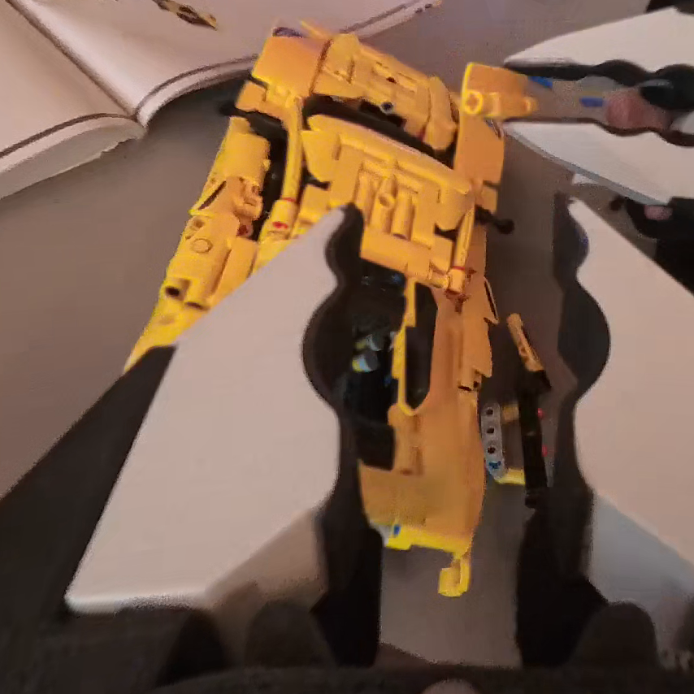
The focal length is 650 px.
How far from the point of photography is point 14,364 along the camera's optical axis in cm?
23.8

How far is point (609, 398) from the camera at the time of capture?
0.080m

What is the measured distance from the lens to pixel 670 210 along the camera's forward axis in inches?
8.51

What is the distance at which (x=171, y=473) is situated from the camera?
0.081 m

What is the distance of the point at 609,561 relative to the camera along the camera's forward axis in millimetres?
70

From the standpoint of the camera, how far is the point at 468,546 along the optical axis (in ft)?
0.689

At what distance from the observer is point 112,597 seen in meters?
0.071

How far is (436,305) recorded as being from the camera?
220mm

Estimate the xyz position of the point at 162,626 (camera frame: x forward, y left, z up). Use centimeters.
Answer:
(6.7, 1.5, -2.4)

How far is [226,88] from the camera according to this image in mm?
324
